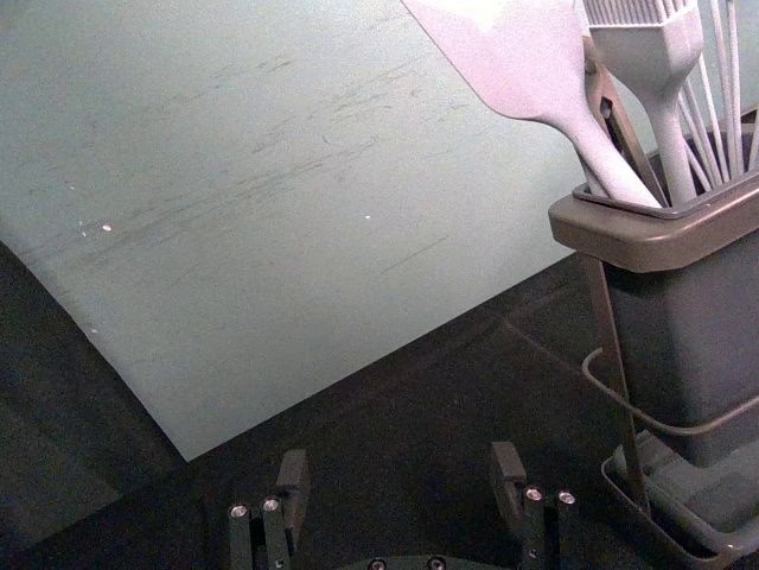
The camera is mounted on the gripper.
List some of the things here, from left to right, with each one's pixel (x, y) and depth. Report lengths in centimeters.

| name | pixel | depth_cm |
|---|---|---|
| white spatula | [523, 59] | 16.5 |
| brown kitchen tongs | [604, 102] | 18.4 |
| gray utensil holder | [683, 283] | 17.1 |

